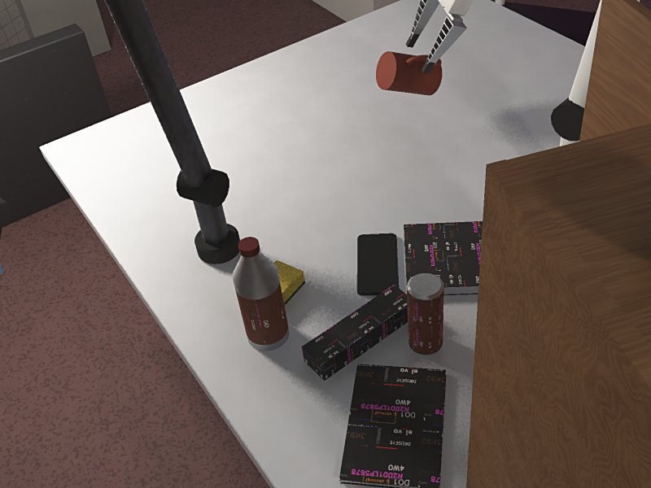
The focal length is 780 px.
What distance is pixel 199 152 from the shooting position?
1.24m

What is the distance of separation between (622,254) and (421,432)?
0.58 metres

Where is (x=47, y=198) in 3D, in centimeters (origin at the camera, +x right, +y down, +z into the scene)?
(-91.1, -15.1, 256.3)

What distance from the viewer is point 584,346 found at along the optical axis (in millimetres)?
569

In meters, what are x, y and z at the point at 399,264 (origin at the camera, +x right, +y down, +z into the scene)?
(0.127, 0.036, 1.350)

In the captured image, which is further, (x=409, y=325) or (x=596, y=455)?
(x=409, y=325)

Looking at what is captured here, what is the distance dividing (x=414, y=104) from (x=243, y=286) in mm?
738

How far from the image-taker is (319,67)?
1850 millimetres

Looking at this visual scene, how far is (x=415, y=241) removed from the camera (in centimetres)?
135.8

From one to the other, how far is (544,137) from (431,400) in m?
0.69

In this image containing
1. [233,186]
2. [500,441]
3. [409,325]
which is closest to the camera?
[500,441]

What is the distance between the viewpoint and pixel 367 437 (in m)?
1.10

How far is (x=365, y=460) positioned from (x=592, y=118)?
54.1cm

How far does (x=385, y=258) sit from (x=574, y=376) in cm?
76.2

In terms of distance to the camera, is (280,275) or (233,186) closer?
(280,275)

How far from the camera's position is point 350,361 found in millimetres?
1202

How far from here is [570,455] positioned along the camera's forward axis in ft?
2.13

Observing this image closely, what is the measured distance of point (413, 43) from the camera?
1545mm

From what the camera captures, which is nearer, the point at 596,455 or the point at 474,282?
the point at 596,455

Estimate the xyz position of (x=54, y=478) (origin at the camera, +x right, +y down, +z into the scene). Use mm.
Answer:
(-635, 551, 1835)

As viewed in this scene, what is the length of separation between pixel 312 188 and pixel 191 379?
741mm

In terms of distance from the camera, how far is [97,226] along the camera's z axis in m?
1.50

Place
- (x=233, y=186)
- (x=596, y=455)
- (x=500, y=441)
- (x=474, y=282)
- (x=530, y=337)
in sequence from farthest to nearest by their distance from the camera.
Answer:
(x=233, y=186) > (x=474, y=282) > (x=500, y=441) > (x=530, y=337) > (x=596, y=455)
